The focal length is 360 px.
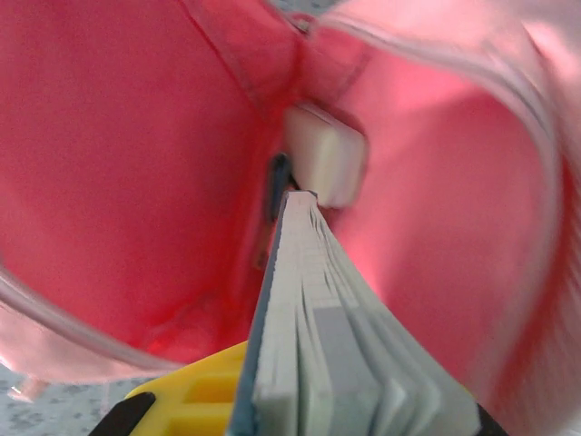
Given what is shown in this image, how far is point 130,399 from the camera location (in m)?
0.06

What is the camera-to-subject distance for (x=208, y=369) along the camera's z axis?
2.88 inches

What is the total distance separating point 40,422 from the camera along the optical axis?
2.130ft

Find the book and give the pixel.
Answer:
(318, 345)

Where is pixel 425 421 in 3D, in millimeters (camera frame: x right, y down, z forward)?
(21, 32, 56)

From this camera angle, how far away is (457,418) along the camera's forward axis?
0.05 meters

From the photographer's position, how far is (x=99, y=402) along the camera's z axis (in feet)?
2.32

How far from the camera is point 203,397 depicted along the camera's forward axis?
0.235 feet

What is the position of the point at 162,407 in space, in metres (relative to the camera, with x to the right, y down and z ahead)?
(-0.022, 0.032, 0.060)

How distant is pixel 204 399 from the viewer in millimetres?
72

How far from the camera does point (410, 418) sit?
57 mm
